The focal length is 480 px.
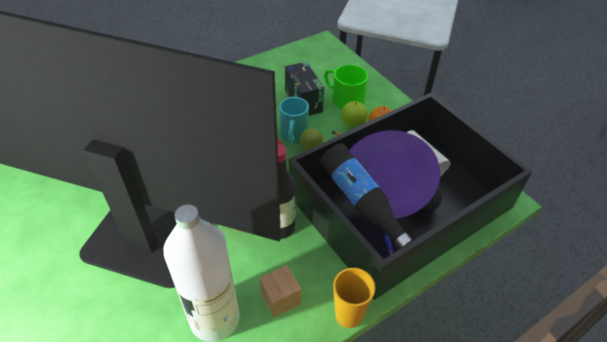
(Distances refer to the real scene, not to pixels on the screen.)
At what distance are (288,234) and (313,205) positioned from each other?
8.3cm

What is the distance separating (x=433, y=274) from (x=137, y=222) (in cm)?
56.9

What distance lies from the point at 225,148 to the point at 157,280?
1.195ft

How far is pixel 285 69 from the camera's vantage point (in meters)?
1.258

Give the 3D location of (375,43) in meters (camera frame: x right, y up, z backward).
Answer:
(0.391, 0.693, -2.613)

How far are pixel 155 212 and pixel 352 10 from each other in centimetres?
128.8

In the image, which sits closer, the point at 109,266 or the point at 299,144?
the point at 109,266

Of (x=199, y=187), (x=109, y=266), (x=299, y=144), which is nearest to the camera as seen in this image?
(x=199, y=187)

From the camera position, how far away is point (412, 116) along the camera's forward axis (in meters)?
1.138

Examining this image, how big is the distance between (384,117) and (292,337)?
0.506 metres

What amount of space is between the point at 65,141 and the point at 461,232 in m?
0.740

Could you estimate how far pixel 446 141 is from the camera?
114.5 centimetres

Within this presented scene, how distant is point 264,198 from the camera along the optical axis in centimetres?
75.9

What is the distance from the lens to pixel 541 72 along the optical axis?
2.463 m

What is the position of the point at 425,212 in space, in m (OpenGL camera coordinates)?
(0.266, -0.091, -1.044)

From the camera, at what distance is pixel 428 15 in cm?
194.3

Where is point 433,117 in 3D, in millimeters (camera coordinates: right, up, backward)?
(312, 129, -1151)

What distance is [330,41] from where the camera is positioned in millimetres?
1487

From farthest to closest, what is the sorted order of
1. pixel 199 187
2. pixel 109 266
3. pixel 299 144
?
pixel 299 144, pixel 109 266, pixel 199 187

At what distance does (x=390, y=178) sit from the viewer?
3.224 feet

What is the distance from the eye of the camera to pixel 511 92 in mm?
2349
